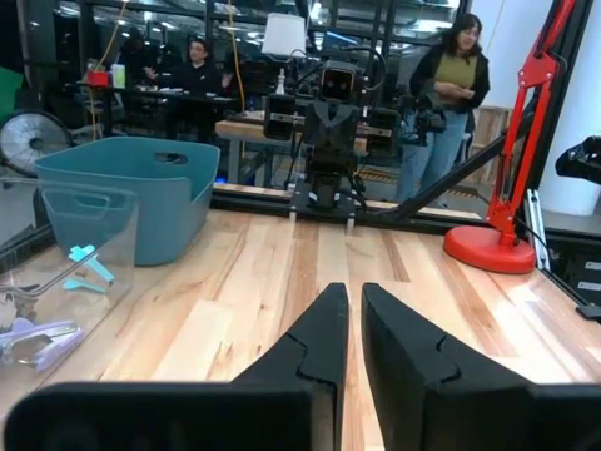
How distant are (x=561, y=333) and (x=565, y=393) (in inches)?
20.73

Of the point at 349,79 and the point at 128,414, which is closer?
the point at 128,414

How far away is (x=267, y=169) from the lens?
3014 mm

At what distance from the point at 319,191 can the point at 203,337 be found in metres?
0.412

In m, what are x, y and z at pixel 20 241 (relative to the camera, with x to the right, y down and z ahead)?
(-0.342, 0.019, 0.507)

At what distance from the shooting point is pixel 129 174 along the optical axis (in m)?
0.709

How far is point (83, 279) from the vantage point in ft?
1.428

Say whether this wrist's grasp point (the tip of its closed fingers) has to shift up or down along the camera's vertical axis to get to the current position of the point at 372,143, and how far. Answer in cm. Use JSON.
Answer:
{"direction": "up", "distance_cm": 14.2}

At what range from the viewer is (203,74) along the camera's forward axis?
13.339ft

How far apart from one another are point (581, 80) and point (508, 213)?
4083 mm

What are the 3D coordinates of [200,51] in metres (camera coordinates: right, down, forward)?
(-0.981, -1.715, 4.053)

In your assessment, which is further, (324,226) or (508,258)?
(324,226)

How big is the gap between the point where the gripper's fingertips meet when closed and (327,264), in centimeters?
47.7

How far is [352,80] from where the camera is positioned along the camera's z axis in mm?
567

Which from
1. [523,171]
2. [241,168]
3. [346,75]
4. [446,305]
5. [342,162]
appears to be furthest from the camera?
[241,168]

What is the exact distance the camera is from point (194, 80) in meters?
4.085

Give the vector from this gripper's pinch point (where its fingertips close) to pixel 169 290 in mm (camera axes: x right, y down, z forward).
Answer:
(-166, 55, 367)

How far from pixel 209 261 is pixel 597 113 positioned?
178.99 inches

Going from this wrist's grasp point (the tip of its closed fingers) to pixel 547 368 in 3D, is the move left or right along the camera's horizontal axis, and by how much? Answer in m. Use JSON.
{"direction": "right", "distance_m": 0.237}

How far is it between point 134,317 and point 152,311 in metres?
0.019

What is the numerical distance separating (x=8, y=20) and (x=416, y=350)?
601.6 cm

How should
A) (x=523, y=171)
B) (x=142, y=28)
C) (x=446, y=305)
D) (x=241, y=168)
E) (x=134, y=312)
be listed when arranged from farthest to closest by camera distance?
1. (x=142, y=28)
2. (x=241, y=168)
3. (x=523, y=171)
4. (x=446, y=305)
5. (x=134, y=312)

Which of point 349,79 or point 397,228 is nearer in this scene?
point 349,79

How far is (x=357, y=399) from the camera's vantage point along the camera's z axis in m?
0.337

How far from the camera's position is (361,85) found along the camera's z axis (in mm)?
568

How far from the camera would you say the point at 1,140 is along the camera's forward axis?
3.408 meters

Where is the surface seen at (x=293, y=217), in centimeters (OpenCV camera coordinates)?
(-1.2, -1.5, 75.4)
